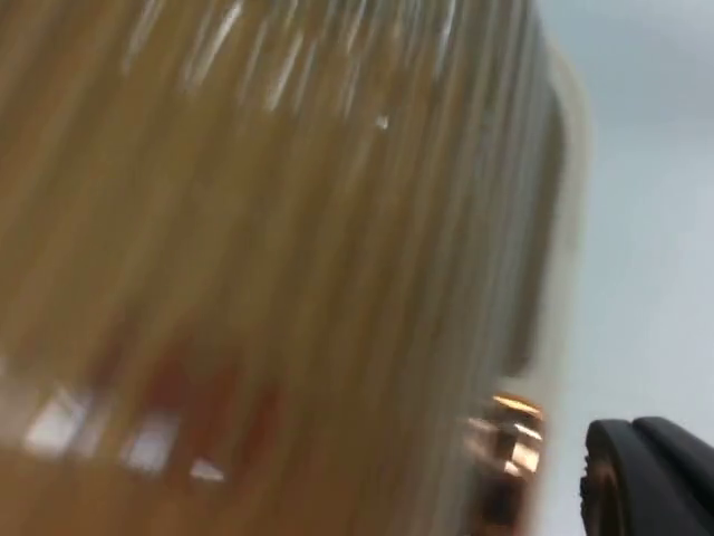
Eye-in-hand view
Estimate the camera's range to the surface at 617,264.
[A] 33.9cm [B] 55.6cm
[A] 33.9cm
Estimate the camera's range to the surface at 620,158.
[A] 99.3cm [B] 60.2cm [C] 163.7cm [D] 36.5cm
[D] 36.5cm
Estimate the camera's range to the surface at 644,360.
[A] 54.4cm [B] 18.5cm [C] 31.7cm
[C] 31.7cm
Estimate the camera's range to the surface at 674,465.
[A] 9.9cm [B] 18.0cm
[A] 9.9cm
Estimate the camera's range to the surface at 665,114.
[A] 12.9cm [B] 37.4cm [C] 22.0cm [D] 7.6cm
[B] 37.4cm
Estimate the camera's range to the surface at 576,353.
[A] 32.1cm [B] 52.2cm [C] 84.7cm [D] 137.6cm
[A] 32.1cm
